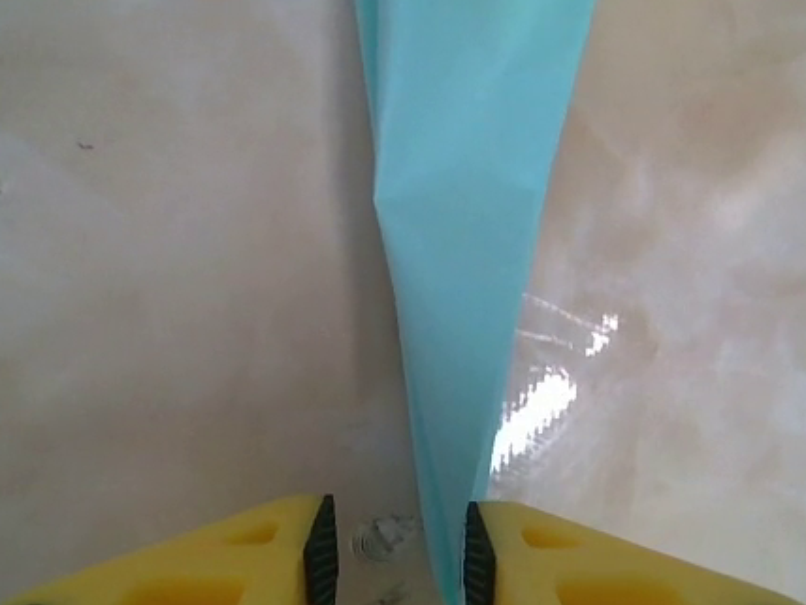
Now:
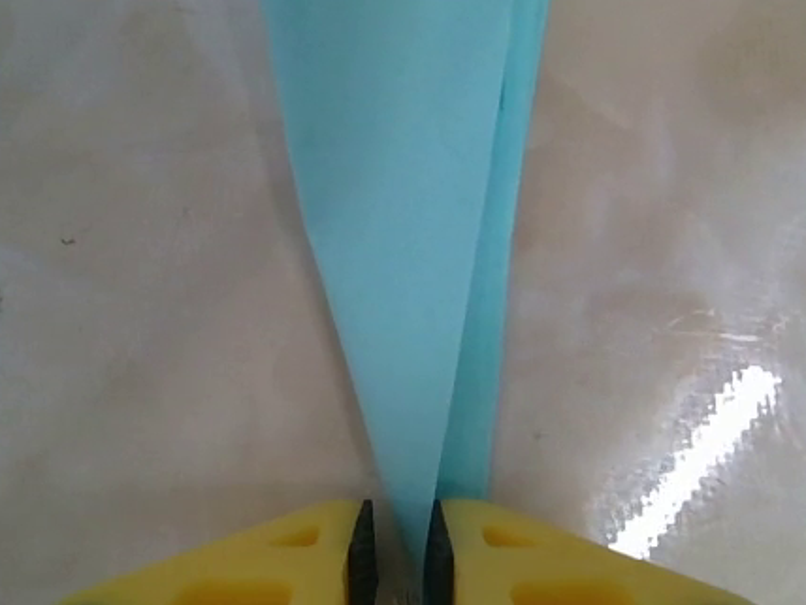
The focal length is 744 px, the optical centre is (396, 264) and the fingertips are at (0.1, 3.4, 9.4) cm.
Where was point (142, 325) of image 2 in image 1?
[149, 247]
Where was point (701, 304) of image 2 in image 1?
[646, 319]
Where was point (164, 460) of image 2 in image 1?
[148, 388]
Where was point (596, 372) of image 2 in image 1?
[555, 363]
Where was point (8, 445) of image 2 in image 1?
out of view
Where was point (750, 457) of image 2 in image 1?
[658, 452]
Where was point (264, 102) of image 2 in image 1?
[311, 55]
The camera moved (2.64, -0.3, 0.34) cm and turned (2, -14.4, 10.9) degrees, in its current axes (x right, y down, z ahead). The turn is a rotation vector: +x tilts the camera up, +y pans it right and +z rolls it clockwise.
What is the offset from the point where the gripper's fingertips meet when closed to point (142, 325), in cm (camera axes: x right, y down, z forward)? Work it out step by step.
In image 1: (149, 247)
Lens distortion: small
Corrected for the turn = (149, 247) rotated by (-2, 14.4, -10.9) degrees = (347, 301)
Parallax in x = 347 - 142 = 205 px
Pixels from centre = 347 - 396 = -49 px
Depth = (focal length * move right - pixels from centre * move ahead) / parallax = (744 * 2.64 - (-49) * 0.34) / 205 = (1964.16 - (-16.66)) / 205 = 1980.82 / 205 = 9.7 cm
Right of the camera = (x - centre x) * depth / focal length = (142 - 396) * 9.7 / 744 = -3.3 cm
Down from the camera = (y - centre y) * depth / focal length = (325 - 264) * 9.7 / 744 = 0.8 cm
From the fingertips = (right, down, depth) - fingertips = (-3.3, 0.8, 9.7) - (0.1, 3.4, 9.4) = (-3.4, -2.6, 0.3) cm
Is that point where the fingertips would close? no
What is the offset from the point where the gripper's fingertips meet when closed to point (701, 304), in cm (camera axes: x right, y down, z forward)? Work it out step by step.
In image 1: (646, 319)
Lens distortion: small
Corrected for the turn = (646, 319) rotated by (-2, 14.4, -10.9) degrees = (888, 280)
Parallax in x = 888 - 701 = 187 px
Pixels from centre = 888 - 396 = 492 px
Depth = (focal length * move right - pixels from centre * move ahead) / parallax = (744 * 2.64 - 492 * 0.34) / 187 = (1964.16 - 167.28) / 187 = 1796.88 / 187 = 9.6 cm
Right of the camera = (x - centre x) * depth / focal length = (701 - 396) * 9.6 / 744 = 3.9 cm
Down from the camera = (y - centre y) * depth / focal length = (304 - 264) * 9.6 / 744 = 0.5 cm
From the fingertips = (right, down, depth) - fingertips = (3.9, 0.5, 9.6) - (0.1, 3.4, 9.4) = (3.8, -2.9, 0.2) cm
Is that point where the fingertips would close? no
